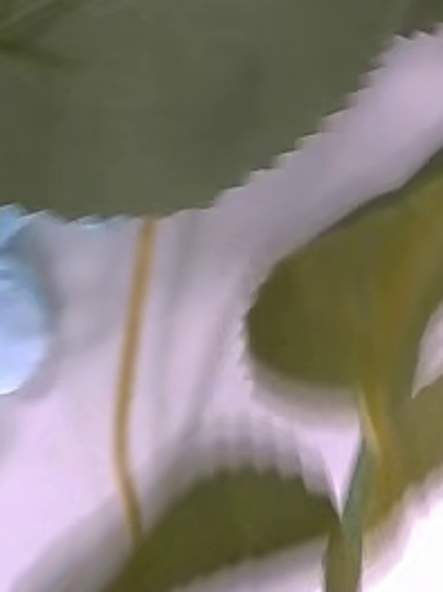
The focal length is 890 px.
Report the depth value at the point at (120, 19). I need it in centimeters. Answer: 14.4 centimeters.
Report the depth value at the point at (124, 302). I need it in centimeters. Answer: 21.5 centimeters.
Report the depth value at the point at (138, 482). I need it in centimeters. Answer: 23.0 centimeters.
